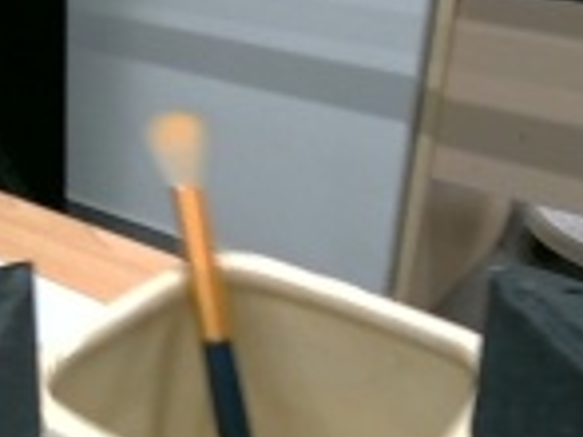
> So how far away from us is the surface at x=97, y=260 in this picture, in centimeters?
The distance between the lens and the surface at x=97, y=260 is 47.6 centimeters.
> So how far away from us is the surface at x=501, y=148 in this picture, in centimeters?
The distance between the lens and the surface at x=501, y=148 is 136.7 centimeters.
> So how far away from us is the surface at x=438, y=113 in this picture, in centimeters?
The distance between the lens and the surface at x=438, y=113 is 139.5 centimeters.
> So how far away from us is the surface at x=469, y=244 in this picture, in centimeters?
The distance between the lens and the surface at x=469, y=244 is 176.7 centimeters.
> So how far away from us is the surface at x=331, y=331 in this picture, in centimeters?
The distance between the lens and the surface at x=331, y=331 is 19.7 centimeters.
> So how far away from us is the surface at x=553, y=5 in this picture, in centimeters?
The distance between the lens and the surface at x=553, y=5 is 125.2 centimeters.
